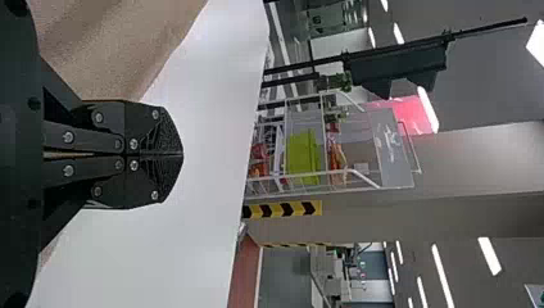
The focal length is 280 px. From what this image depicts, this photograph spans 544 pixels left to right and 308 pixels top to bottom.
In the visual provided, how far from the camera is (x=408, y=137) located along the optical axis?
2356mm

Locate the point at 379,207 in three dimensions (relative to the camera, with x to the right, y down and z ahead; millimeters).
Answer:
(848, 449, 2290)

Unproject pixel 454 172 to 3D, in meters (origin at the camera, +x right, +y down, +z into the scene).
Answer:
(1.429, 0.158, 2.212)

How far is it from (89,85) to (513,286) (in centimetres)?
429.3

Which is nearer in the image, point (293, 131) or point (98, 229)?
point (98, 229)

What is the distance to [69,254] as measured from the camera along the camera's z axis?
227 mm

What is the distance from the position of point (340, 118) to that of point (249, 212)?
1142 millimetres

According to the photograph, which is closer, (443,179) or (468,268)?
(443,179)

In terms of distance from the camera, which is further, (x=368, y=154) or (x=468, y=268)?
(x=468, y=268)

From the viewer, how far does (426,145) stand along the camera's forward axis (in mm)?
2442

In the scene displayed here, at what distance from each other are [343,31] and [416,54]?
857.8 centimetres

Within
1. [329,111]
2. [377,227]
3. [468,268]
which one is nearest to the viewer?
[329,111]

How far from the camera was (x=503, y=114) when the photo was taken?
3077 millimetres

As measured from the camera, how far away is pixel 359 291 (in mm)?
10419

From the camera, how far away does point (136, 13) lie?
0.323m

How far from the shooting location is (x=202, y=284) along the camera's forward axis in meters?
0.415

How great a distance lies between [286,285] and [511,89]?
378.1 cm

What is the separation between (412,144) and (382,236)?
93.0 centimetres

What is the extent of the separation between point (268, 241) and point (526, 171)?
2310mm

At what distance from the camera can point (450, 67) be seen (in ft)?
13.604

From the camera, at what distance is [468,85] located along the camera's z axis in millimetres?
3727

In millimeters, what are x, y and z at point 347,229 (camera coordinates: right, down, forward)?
(667, 719, 2622)

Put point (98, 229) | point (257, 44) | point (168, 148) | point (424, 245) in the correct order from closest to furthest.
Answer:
point (168, 148) < point (98, 229) < point (257, 44) < point (424, 245)
